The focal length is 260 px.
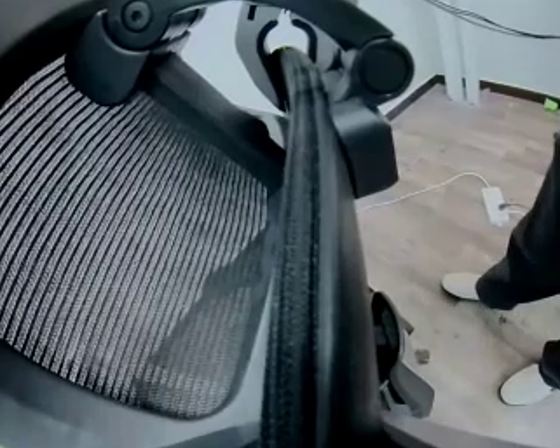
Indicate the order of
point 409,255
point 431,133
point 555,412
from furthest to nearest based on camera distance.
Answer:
point 431,133, point 409,255, point 555,412

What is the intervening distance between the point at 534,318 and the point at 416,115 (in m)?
1.737

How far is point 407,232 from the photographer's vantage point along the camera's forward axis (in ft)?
4.205

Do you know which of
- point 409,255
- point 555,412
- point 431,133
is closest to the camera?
point 555,412

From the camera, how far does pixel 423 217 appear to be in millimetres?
1296

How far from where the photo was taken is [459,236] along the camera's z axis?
111.3 centimetres

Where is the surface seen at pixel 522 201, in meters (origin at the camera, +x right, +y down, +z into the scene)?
(1.224, -0.195, 1.039)

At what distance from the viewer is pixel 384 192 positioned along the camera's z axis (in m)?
1.547

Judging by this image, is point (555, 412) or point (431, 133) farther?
point (431, 133)

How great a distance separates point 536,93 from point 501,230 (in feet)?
4.730

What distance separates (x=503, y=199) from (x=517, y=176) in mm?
219

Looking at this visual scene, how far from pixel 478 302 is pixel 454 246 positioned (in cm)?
31.4

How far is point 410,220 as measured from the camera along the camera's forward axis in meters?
1.322

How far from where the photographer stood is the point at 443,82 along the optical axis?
2.062m

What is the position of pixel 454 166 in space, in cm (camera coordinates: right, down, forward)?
(102.6, -40.2, 140.9)

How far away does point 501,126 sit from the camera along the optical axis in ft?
4.706

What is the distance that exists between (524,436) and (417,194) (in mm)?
1312

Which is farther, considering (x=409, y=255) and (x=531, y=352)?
(x=409, y=255)

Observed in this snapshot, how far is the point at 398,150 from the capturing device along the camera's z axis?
173.8 centimetres

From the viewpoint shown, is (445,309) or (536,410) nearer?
(536,410)

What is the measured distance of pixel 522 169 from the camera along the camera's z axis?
115.0 cm

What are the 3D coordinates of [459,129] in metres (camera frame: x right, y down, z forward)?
(1.202, -0.729, 1.597)

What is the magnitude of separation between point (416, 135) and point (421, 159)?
301 millimetres
